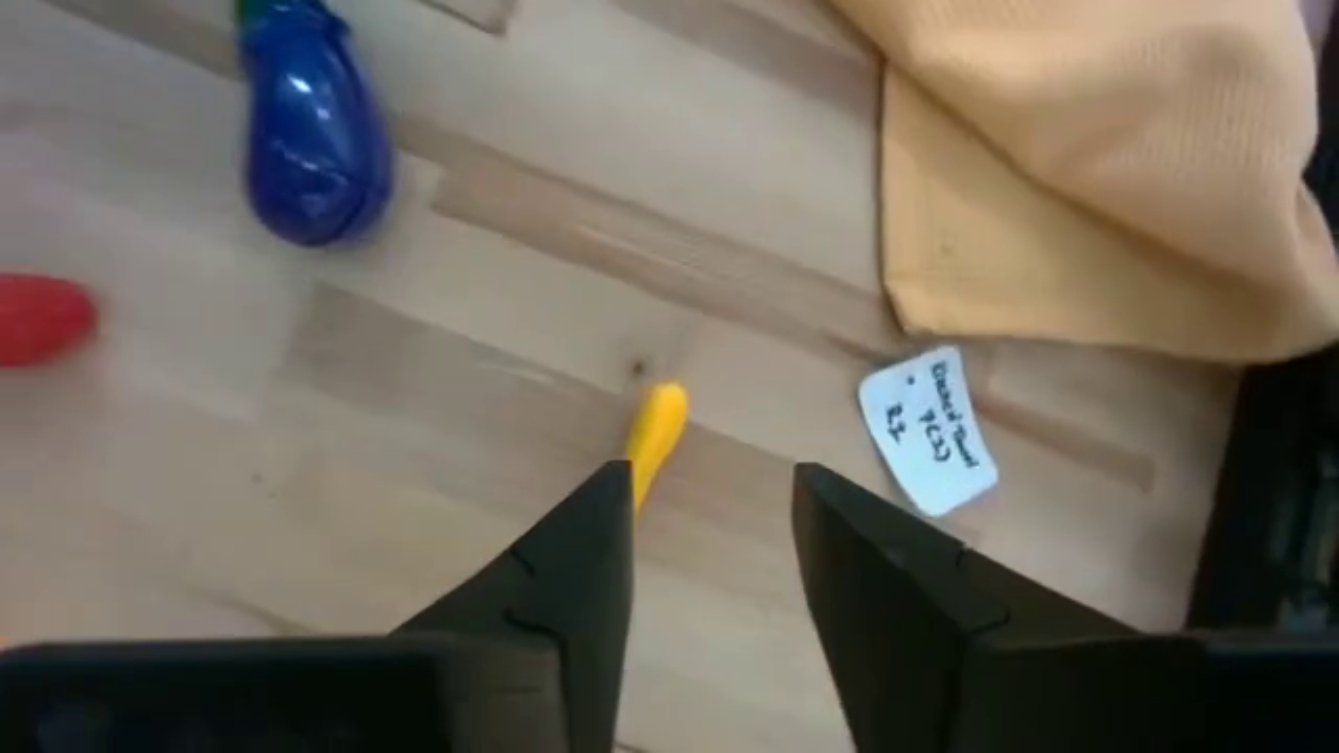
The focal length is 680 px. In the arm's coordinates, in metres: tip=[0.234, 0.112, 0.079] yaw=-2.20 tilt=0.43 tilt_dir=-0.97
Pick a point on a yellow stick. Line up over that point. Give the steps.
Yellow stick: pixel (653, 429)
Going straight down, the gripper lands at: (656, 455)
Error right in the picture ≈ -0.001 m
Error up in the picture ≈ 0.008 m
Picture right, in the arm's axes = (cos(yaw), sin(yaw)) = (cos(-2.20), sin(-2.20)) = (-0.589, -0.808)
Picture up, in the arm's axes = (-sin(yaw), cos(yaw)) = (0.808, -0.589)
Move = error right × picture right + error up × picture up = -0.001 × (-0.589, -0.808) + 0.008 × (0.808, -0.589) = (0.007, -0.004) m
New position = tip + move = (0.234, 0.112) + (0.007, -0.004) = (0.241, 0.108) m
Distance to move = √(0.007² + (-0.004)²) = 0.008 m
Already lined up (within 0.02 m)? 0.008 < 0.02, so yes
